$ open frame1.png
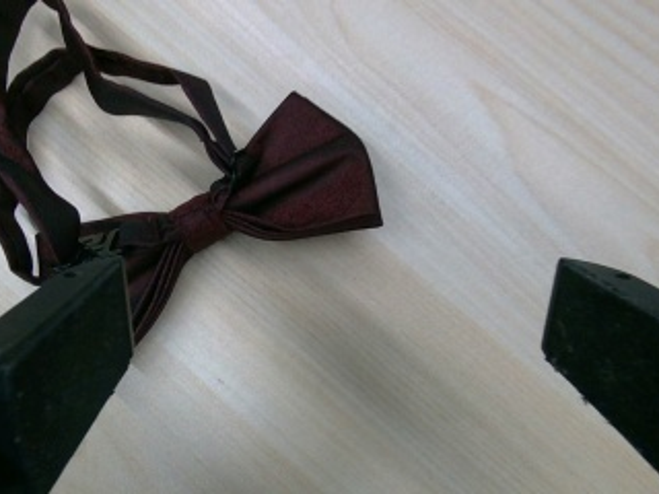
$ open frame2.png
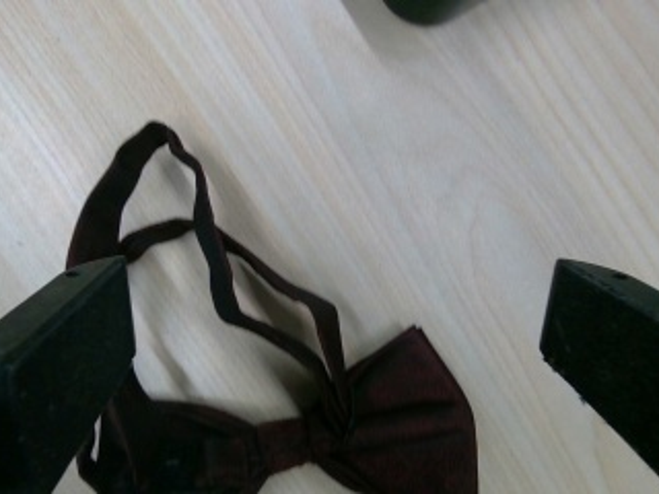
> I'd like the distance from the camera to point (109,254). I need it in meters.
0.141 metres
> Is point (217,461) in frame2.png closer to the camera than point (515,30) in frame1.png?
yes
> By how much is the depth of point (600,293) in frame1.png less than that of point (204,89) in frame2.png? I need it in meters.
0.070 metres
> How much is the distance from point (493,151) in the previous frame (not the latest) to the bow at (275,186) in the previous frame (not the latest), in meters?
0.085 metres
